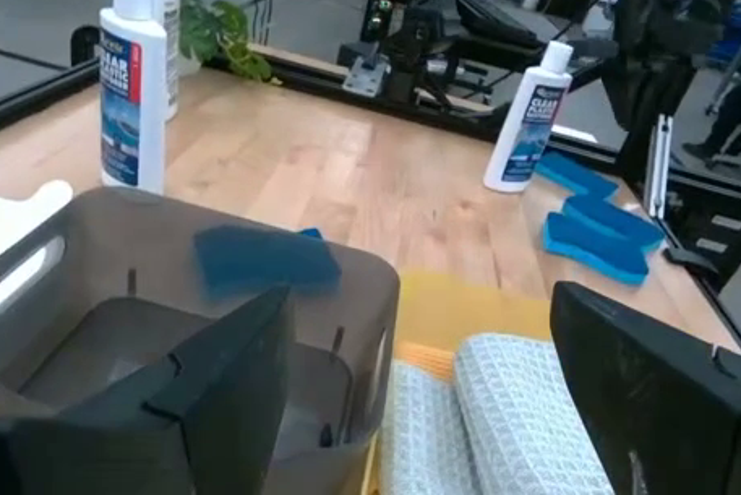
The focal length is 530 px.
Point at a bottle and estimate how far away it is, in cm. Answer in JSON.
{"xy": [524, 135], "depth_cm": 60.5}
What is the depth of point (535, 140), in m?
0.61
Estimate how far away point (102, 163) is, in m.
0.45
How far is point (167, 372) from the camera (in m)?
0.07
